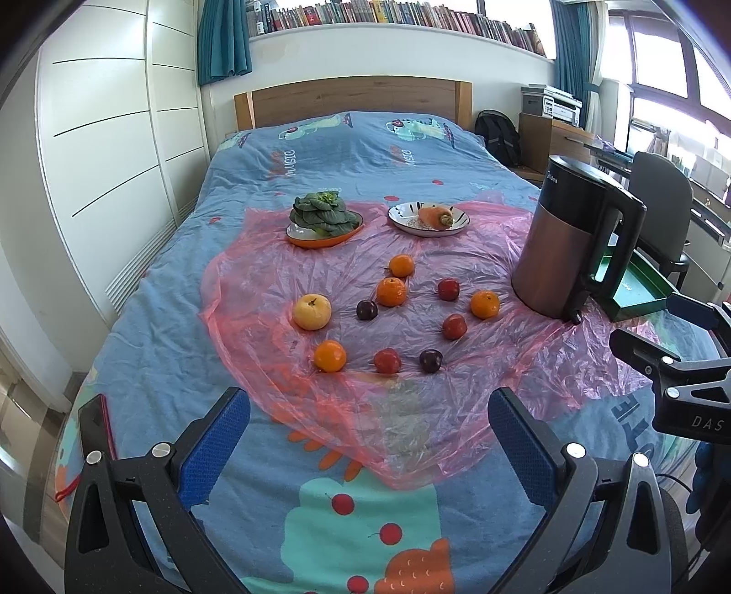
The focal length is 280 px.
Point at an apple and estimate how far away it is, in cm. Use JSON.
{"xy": [310, 312], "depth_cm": 37.2}
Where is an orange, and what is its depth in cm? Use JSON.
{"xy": [331, 357], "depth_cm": 32.4}
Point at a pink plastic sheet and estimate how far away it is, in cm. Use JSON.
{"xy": [417, 427], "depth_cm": 26.7}
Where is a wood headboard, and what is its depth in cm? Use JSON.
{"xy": [275, 106], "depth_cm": 137.5}
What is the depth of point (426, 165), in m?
1.128
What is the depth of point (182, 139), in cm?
113.4
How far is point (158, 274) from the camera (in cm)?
53.4
